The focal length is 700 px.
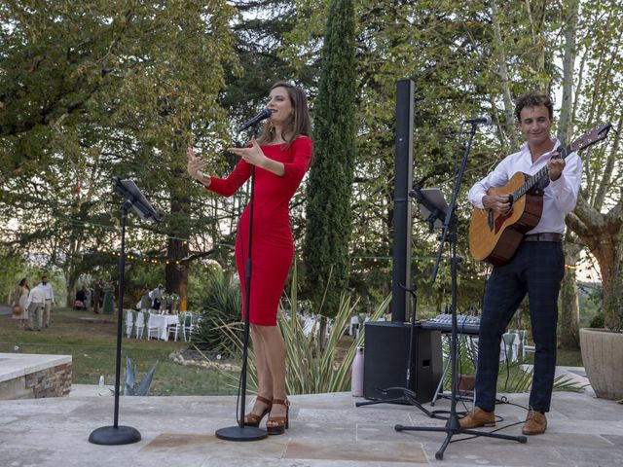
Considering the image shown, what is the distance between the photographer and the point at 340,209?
35.0 feet

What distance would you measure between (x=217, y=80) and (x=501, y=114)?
482cm

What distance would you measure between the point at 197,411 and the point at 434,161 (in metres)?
10.2

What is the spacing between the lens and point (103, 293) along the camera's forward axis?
2753 centimetres

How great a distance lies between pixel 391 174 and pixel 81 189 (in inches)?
227

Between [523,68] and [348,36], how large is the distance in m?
2.64

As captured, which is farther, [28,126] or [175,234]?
[175,234]

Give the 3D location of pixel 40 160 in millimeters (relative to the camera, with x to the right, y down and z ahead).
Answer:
(-4727, -1282, 12250)

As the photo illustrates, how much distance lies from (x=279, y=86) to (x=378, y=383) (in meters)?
2.15

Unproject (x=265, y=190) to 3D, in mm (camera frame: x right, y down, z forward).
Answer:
(-220, -206, 3336)

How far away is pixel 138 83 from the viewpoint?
1073 centimetres

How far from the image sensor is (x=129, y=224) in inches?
717

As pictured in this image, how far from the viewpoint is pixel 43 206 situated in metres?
18.2

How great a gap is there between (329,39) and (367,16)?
6.38 feet

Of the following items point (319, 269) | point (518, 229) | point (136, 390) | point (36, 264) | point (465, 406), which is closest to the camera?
point (518, 229)

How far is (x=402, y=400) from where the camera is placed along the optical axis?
4359 millimetres

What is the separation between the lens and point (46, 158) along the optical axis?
12.2 metres

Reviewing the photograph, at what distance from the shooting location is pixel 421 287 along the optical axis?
52.3 feet

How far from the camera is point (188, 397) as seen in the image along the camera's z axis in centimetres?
443

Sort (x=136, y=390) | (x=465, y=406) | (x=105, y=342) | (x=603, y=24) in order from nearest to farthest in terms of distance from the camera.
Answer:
1. (x=465, y=406)
2. (x=136, y=390)
3. (x=603, y=24)
4. (x=105, y=342)

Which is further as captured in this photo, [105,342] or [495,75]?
[105,342]

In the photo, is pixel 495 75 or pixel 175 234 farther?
pixel 175 234

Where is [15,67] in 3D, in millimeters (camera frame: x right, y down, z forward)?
(-4974, -2785, 11789)
